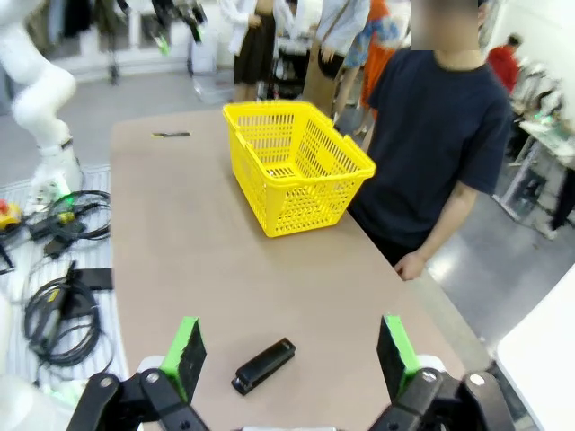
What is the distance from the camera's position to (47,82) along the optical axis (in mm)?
677

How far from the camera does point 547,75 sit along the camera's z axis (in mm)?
3377

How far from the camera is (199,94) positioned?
3.24 meters

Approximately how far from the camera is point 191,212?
30.07 inches

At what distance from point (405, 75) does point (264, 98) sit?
268.6 centimetres

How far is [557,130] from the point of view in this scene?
2.69 m

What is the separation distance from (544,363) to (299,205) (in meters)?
0.74

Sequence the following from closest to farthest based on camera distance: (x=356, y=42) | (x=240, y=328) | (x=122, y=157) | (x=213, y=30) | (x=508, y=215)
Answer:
(x=240, y=328) < (x=122, y=157) < (x=356, y=42) < (x=508, y=215) < (x=213, y=30)

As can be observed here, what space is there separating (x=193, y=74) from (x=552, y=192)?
5.05 m

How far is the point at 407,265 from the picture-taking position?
2.954 ft

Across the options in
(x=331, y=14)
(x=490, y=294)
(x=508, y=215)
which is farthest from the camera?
(x=508, y=215)

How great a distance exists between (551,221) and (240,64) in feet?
10.98

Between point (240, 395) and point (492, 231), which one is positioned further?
point (492, 231)

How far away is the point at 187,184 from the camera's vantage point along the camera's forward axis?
0.84 metres

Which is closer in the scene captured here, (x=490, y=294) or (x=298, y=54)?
(x=490, y=294)

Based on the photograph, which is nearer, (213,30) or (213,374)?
(213,374)

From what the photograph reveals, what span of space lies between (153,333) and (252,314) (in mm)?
186

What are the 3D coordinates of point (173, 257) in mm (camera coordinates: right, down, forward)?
(-238, 70, 656)

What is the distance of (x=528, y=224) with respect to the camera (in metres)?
2.75

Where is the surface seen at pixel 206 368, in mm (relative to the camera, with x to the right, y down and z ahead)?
(-136, 242, 499)

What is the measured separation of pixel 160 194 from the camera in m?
0.79

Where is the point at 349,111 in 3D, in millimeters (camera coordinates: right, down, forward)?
(736, -1319, 3658)

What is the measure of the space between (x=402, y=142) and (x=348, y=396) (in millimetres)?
653
